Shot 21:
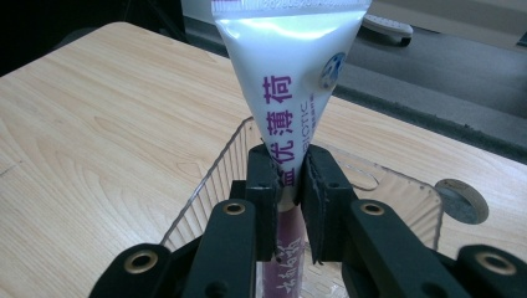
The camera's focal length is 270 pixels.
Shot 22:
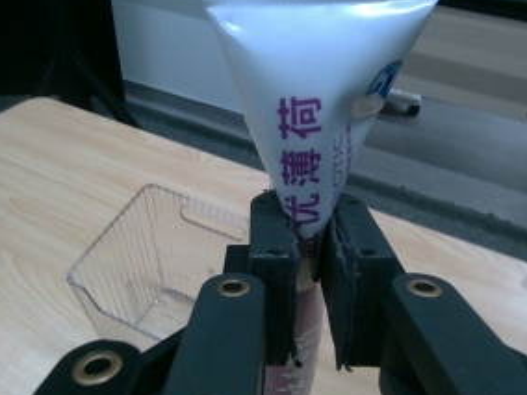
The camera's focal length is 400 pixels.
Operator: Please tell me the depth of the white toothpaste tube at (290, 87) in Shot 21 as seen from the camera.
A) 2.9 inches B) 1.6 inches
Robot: A)
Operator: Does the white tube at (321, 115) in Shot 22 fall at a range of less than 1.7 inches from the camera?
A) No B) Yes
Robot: A)
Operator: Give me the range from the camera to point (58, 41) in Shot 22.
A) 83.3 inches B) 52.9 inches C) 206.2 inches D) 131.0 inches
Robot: B)
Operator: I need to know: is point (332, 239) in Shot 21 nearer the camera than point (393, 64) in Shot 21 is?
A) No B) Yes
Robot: B)
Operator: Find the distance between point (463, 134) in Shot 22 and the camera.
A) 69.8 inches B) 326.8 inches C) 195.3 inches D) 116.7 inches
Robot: A)
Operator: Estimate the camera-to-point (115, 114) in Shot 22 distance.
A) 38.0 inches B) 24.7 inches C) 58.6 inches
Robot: C)
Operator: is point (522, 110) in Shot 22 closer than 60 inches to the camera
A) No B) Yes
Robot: B)
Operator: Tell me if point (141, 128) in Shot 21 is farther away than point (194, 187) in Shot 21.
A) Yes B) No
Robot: A)
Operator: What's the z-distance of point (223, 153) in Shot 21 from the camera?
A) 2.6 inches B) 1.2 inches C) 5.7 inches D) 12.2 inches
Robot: C)
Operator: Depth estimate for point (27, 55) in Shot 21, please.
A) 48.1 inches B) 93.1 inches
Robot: A)
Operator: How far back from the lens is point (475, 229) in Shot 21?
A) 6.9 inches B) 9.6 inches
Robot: B)
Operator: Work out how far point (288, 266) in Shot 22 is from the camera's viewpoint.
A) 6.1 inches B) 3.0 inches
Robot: B)
